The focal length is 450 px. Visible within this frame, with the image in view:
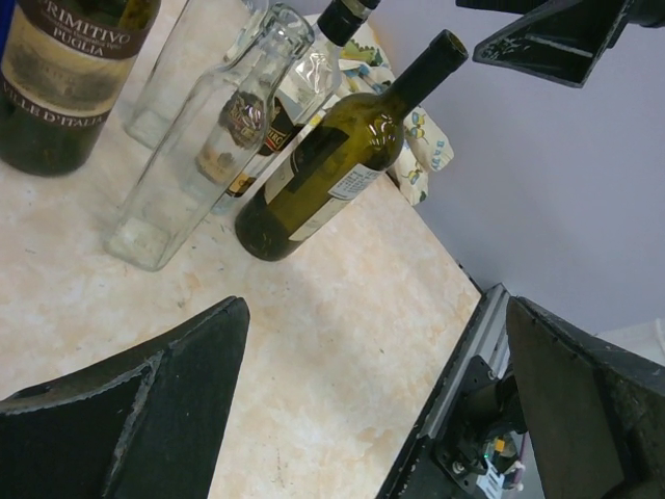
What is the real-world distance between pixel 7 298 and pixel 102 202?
116mm

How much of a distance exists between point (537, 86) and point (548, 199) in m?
0.181

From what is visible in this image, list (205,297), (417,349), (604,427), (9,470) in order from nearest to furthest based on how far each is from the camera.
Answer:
(9,470)
(604,427)
(205,297)
(417,349)

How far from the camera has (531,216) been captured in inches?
29.30

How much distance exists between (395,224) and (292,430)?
378 millimetres

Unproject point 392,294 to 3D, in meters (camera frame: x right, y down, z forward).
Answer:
(0.084, 0.062, 0.614)

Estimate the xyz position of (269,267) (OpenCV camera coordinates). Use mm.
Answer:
(-68, 20, 505)

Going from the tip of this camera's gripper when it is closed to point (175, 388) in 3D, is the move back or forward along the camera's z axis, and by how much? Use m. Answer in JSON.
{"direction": "back", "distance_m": 0.048}

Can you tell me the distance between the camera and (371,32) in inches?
29.09

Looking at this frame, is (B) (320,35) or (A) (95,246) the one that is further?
(A) (95,246)

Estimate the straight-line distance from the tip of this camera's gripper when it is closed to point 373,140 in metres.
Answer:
0.258

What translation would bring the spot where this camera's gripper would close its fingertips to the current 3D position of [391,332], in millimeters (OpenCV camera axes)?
(62, 87, 425)

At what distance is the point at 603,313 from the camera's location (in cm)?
74.3

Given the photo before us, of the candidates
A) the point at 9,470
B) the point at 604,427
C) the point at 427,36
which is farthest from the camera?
the point at 427,36

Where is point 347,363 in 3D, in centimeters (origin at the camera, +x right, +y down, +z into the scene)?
(1.8, 12.7, 50.4)

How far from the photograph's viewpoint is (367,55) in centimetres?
72.1

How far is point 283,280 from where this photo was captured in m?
0.510

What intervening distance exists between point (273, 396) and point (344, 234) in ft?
0.838

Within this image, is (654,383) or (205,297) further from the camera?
(205,297)

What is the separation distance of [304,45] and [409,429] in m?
0.423

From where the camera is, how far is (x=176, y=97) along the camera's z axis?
0.443 m

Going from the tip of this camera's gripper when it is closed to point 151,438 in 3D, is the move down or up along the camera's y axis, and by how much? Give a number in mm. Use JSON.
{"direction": "down", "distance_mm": 18}

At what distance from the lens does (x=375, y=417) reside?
1.607ft

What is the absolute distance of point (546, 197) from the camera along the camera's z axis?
71.9 centimetres

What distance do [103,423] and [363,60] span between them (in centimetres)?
73.2

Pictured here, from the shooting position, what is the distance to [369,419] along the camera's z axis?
1.586ft

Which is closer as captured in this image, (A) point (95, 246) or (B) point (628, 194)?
(A) point (95, 246)
